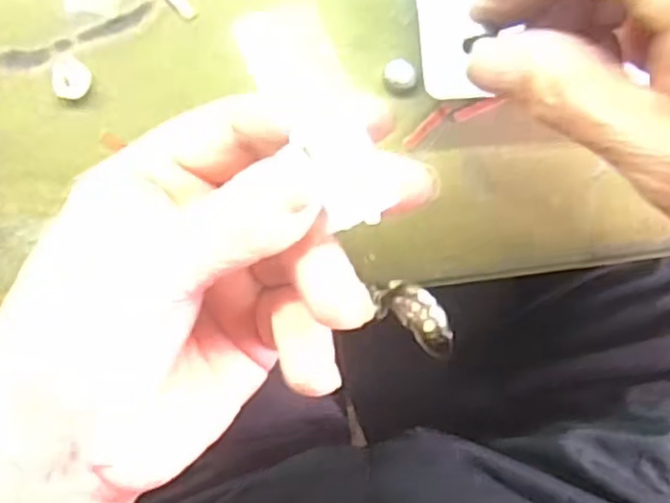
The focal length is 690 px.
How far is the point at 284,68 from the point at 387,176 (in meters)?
0.036

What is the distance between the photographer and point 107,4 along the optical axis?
0.238 meters

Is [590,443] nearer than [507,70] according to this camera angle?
No

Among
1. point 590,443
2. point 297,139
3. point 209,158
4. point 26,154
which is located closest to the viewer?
point 297,139

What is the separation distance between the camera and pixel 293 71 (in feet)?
0.569

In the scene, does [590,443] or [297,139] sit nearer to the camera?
[297,139]

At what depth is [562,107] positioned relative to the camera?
16.9 centimetres

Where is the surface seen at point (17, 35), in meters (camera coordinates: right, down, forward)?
(-0.104, -0.071, 0.236)

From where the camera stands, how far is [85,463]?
0.179m

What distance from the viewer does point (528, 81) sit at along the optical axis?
0.568 ft

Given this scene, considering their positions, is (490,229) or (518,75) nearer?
(518,75)

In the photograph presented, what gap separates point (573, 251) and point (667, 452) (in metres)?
0.178

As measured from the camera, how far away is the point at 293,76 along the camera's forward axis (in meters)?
0.173

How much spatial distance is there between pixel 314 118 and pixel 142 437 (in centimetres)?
9.7

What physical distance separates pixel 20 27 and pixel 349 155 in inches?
5.24

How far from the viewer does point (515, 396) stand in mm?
389

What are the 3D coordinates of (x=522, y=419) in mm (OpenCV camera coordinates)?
(108, 97, 387)

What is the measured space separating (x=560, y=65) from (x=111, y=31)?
0.149 m

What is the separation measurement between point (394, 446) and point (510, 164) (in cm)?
16.4

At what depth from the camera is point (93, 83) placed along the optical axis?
0.773 ft

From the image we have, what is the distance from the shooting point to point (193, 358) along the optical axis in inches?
7.79

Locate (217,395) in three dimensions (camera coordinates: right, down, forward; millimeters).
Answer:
(-33, 41, 198)

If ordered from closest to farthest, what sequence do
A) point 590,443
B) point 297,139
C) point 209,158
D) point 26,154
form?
point 297,139, point 209,158, point 26,154, point 590,443
